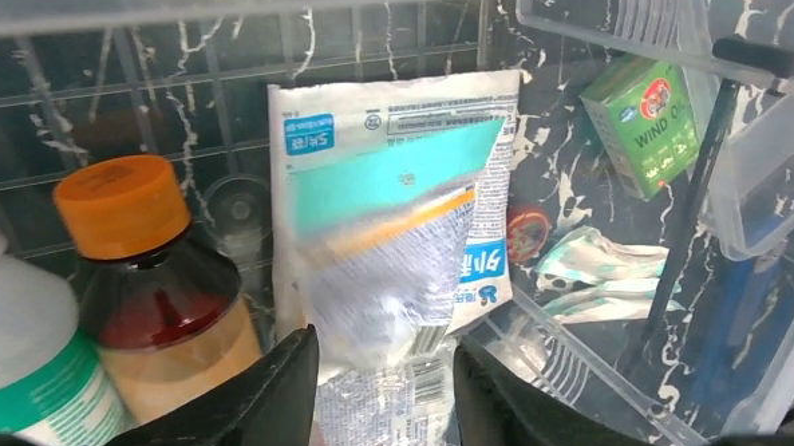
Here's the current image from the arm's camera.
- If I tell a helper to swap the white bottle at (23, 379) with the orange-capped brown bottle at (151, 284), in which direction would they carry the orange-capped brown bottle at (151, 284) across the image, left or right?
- Left
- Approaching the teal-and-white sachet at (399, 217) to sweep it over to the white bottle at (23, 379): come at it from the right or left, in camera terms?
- Right
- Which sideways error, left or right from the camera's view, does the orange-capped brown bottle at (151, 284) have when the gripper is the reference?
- Left
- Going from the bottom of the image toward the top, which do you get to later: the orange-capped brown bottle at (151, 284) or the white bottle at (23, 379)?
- The orange-capped brown bottle
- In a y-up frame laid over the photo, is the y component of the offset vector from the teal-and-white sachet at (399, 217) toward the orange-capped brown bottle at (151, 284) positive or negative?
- Negative
